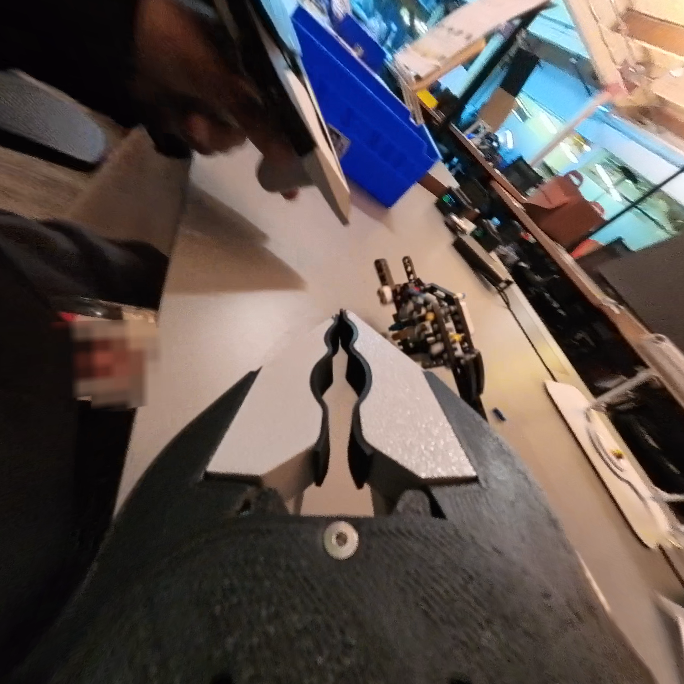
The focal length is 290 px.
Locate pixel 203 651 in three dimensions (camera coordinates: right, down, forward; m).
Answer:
(-0.019, 0.042, 0.039)

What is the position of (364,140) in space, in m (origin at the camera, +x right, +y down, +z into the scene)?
(0.033, -0.291, 0.414)

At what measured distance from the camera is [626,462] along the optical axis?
17.84 inches

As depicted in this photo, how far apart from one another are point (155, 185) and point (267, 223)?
1.823 feet

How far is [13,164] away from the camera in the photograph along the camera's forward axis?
0.922m

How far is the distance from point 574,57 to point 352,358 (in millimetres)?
7945

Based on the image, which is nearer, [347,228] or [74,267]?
[74,267]

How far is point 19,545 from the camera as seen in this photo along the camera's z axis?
0.305 ft

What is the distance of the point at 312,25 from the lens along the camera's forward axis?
0.466 meters

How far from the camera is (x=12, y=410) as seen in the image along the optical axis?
10.5cm

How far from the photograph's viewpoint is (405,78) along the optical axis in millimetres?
985

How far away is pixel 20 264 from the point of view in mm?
145

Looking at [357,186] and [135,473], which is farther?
[357,186]

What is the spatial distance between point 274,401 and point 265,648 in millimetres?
51

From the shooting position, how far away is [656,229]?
178.08 inches

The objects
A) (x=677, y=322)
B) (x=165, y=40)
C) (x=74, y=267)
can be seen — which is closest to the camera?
(x=165, y=40)

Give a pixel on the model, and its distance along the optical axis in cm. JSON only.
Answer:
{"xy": [433, 325], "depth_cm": 21.0}

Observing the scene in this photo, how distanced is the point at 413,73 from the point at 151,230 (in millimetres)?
1009
